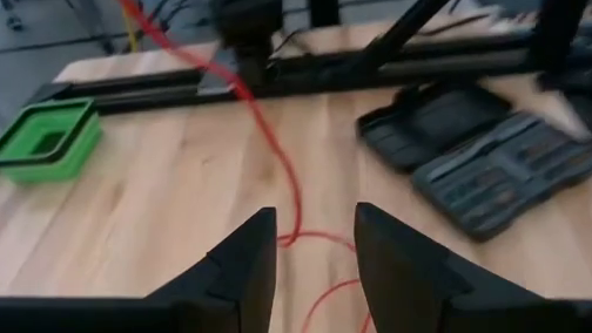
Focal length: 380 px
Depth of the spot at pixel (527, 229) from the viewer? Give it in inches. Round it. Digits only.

13

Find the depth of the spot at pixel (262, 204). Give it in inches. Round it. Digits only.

16

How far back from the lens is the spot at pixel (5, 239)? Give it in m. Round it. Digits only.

0.42

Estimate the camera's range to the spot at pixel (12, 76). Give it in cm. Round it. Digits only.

236

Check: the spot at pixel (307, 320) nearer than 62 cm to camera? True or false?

True

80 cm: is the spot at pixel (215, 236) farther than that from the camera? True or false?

False

